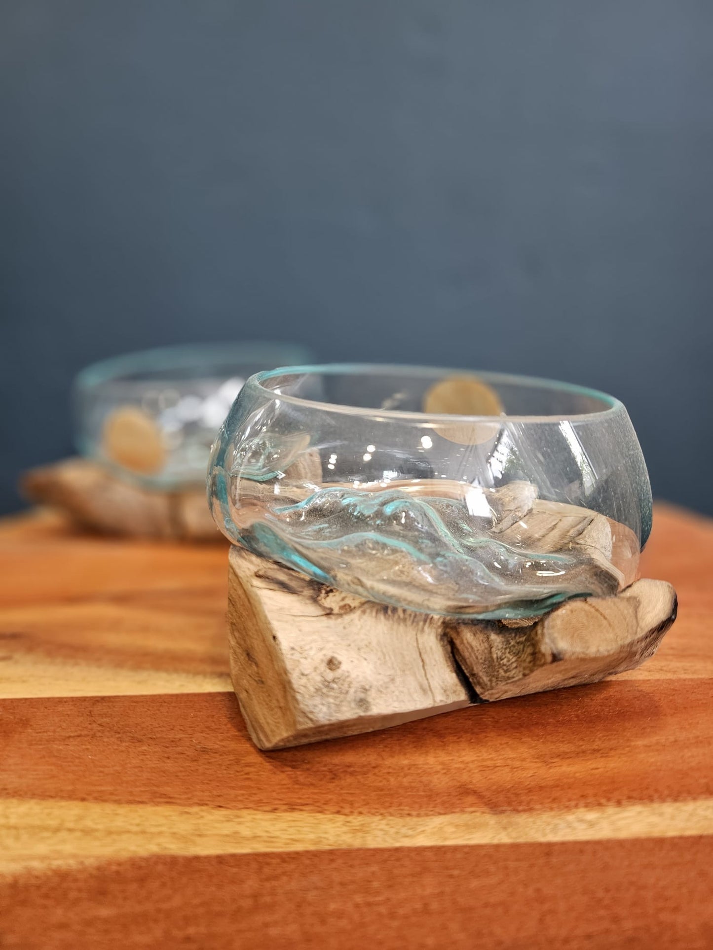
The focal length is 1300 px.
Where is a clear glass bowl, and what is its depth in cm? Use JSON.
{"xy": [436, 486], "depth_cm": 47.1}
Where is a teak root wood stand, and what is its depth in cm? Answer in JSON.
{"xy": [411, 653], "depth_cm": 47.9}
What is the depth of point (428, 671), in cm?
48.0
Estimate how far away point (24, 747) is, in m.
0.47
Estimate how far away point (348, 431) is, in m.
0.47
